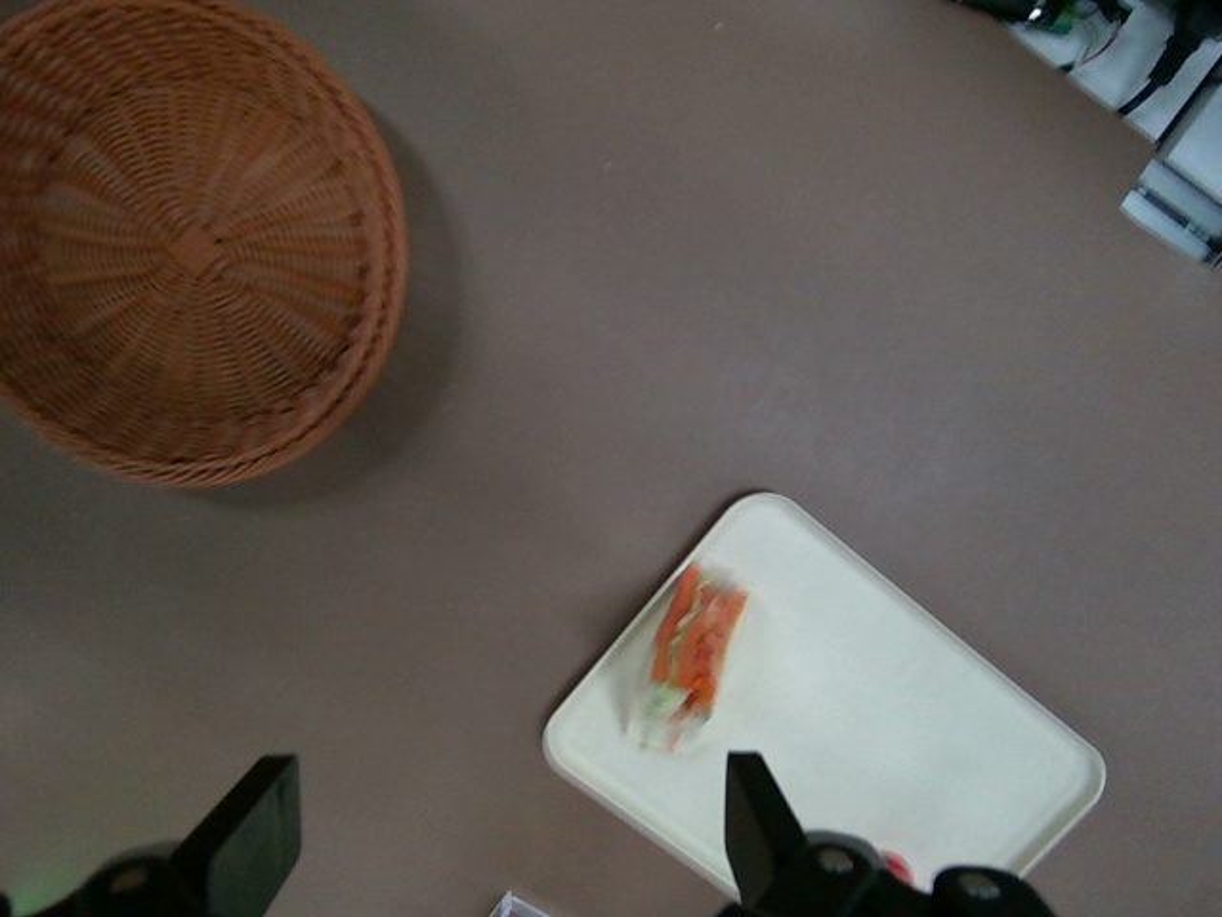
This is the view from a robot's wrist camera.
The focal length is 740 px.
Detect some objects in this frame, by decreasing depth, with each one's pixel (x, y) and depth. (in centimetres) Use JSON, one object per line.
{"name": "white rectangular tray", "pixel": [875, 723], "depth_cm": 55.2}
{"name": "brown wicker basket", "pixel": [203, 243], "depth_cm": 47.7}
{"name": "wrapped orange sandwich", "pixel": [690, 644], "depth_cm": 47.4}

